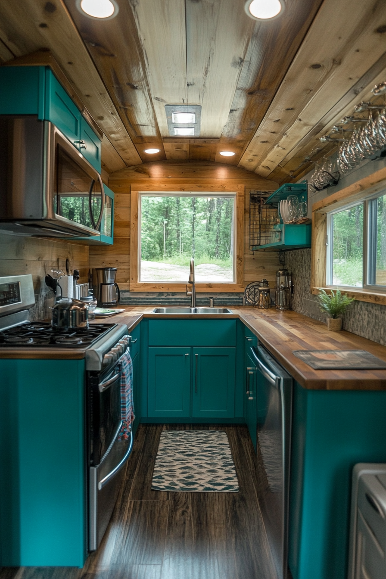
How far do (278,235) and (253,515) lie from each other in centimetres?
208

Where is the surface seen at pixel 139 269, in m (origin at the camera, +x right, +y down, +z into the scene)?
(-0.52, -0.20, 3.93)

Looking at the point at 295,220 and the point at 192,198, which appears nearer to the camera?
the point at 295,220

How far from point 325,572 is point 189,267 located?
9.24 ft

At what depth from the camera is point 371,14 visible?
4.62 ft

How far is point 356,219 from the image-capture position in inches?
98.4

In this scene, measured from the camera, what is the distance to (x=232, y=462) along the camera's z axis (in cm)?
257

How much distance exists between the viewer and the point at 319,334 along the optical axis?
91.2 inches

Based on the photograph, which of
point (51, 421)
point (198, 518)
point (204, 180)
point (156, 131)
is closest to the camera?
point (51, 421)

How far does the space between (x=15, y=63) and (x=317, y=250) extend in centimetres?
220

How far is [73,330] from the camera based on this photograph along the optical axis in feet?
6.95

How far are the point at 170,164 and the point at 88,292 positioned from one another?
1.47 m

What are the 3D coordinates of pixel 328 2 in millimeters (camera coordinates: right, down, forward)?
(463, -982, 1388)

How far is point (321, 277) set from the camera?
298 centimetres

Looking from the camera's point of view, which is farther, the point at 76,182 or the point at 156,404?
the point at 156,404

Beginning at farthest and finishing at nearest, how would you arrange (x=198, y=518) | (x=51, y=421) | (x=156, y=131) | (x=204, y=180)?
1. (x=204, y=180)
2. (x=156, y=131)
3. (x=198, y=518)
4. (x=51, y=421)

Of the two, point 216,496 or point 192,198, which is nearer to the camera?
point 216,496

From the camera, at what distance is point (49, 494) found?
1660 millimetres

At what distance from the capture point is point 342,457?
1.42 m

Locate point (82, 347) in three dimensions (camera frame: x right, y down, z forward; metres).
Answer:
(-0.47, 0.25, 1.72)

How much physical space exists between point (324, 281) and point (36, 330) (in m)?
1.99

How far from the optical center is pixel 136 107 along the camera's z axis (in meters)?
2.49

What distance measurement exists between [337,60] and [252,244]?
2.27 metres
